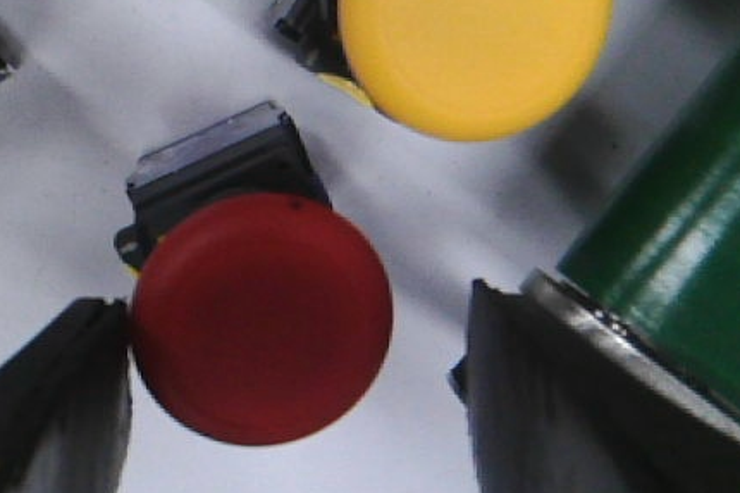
1. Jaw opening for the red button at [264, 299]?
(A) 1.5 inches (B) 4.2 inches (C) 2.5 inches (D) 7.1 inches
A
2. Say the depth of the red button at [264, 299].
(A) 4.7 inches (B) 10.0 inches
A
